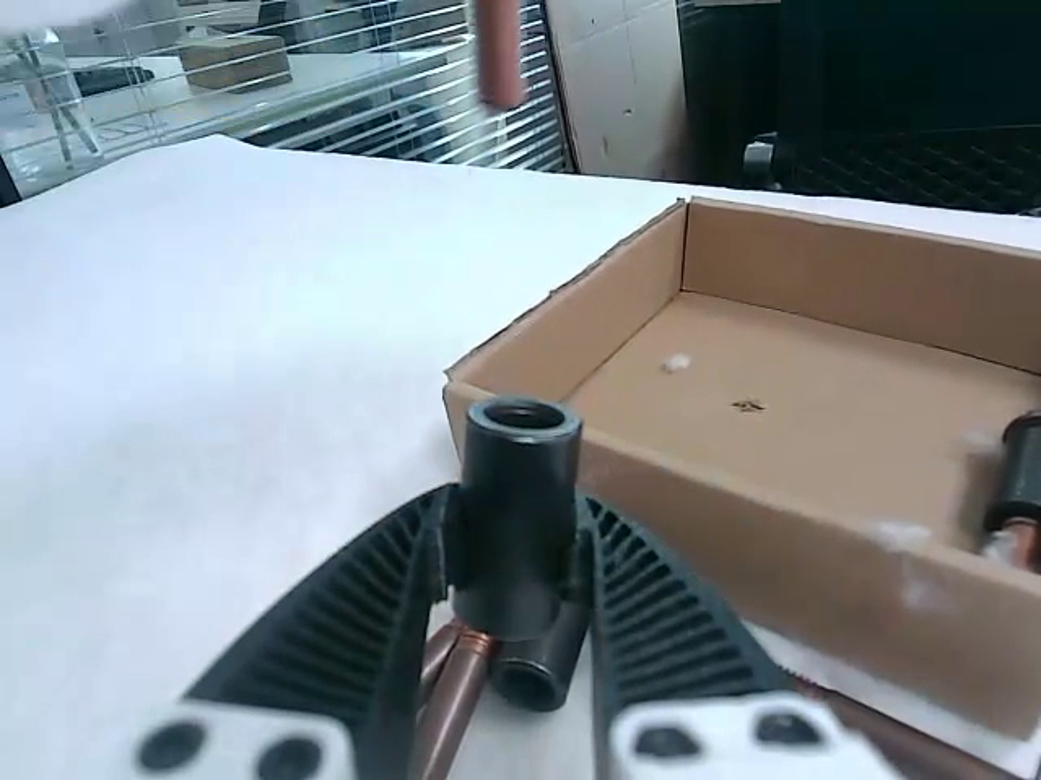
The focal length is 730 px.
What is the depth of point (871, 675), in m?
0.175
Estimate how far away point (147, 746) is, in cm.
7.1
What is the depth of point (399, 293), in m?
0.364
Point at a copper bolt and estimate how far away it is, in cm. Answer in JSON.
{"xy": [446, 715], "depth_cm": 17.0}
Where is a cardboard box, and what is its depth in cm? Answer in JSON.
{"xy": [815, 462], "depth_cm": 23.1}
